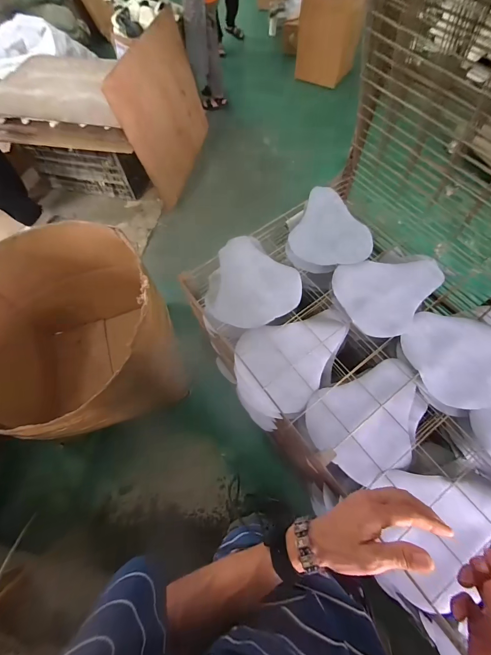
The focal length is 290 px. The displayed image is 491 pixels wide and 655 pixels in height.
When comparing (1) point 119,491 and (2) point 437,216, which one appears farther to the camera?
(1) point 119,491

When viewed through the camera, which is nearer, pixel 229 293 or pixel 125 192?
pixel 229 293

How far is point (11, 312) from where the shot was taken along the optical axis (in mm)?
1495

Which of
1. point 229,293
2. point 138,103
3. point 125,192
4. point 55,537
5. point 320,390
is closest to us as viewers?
point 320,390

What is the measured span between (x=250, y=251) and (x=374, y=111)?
521 mm

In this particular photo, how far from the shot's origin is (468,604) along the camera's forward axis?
1.141 ft

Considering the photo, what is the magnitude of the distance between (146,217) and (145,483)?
180.0cm

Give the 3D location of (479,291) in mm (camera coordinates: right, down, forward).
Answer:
(704, -108, 865)

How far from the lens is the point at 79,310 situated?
5.906ft

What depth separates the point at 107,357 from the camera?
5.722 ft

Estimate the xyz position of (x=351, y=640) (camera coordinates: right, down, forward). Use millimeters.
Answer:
(144, 427, 392)

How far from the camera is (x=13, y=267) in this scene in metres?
1.44

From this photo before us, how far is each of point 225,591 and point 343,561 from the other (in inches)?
5.53

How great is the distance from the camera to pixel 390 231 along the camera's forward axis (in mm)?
988

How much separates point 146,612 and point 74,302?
71.80 inches

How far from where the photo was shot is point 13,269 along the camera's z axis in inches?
56.83

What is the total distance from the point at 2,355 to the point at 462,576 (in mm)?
1930

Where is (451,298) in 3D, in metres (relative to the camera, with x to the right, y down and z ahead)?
(0.681, -0.096, 0.951)

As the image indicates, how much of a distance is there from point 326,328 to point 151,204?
6.404 ft

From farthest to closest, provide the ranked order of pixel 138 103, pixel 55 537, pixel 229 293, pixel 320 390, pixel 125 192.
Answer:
pixel 125 192 → pixel 138 103 → pixel 55 537 → pixel 229 293 → pixel 320 390

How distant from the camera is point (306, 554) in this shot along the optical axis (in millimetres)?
335

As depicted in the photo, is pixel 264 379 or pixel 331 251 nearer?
pixel 264 379

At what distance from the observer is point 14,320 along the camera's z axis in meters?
1.51
